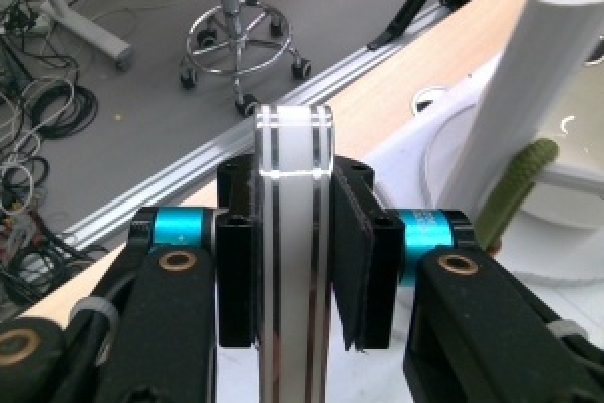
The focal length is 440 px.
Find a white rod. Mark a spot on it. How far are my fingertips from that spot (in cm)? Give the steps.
Where the fingertips would meet: at (286, 201), depth ≈ 11.4 cm
White rod: at (578, 1), depth ≈ 10.4 cm
Forward = object depth - fingertip depth = 10.4 - 11.4 = -1.0 cm
Right of the fingertips ≈ 7.0 cm
Down from the fingertips ≈ -4.9 cm
Total distance = √(forward² + right² + down²) = √((-1.0)² + 7.0² + (-4.9)²) = 8.6 cm
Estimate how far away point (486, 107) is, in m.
0.14
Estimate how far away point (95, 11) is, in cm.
166.7
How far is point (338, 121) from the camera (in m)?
0.44
